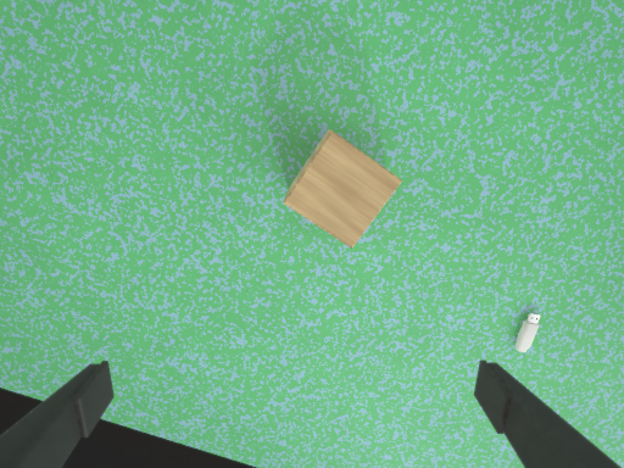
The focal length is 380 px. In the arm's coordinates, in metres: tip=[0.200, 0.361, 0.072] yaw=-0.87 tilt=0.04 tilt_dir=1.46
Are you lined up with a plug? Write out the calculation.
Plug: pixel (528, 332)
Spot straight below the gripper: (305, 237)
Gap right in the picture: about 0.156 m
Gap up in the picture: about -0.063 m
Picture right, in the arm's axes = (cos(yaw), sin(yaw)) = (cos(-0.87), sin(-0.87)) = (0.645, -0.764)
Picture up, in the arm's axes = (-sin(yaw), cos(yaw)) = (0.764, 0.645)
Move = gap right * picture right + gap up * picture up = 0.156 * (0.645, -0.764) + (-0.063) * (0.764, 0.645) = (0.052, -0.160) m
Target = tip + move = (0.200, 0.361) + (0.052, -0.160) = (0.252, 0.201) m
Distance to move = sqrt(0.052^2 + (-0.160)^2) = 0.168 m
Lined up (within 0.02 m)? 0.168 >= 0.02, so no
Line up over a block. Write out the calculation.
Block: pixel (340, 189)
Spot straight below the gripper: (305, 237)
Gap right in the picture: about 0.019 m
Gap up in the picture: about 0.039 m
Picture right, in the arm's axes = (cos(yaw), sin(yaw)) = (cos(-0.87), sin(-0.87)) = (0.645, -0.764)
Picture up, in the arm's axes = (-sin(yaw), cos(yaw)) = (0.764, 0.645)
Move = gap right * picture right + gap up * picture up = 0.019 * (0.645, -0.764) + 0.039 * (0.764, 0.645) = (0.042, 0.011) m
Target = tip + move = (0.200, 0.361) + (0.042, 0.011) = (0.242, 0.372) m
Distance to move = sqrt(0.042^2 + 0.011^2) = 0.043 m
Lined up before moving (within 0.02 m)? 0.043 >= 0.02, so no
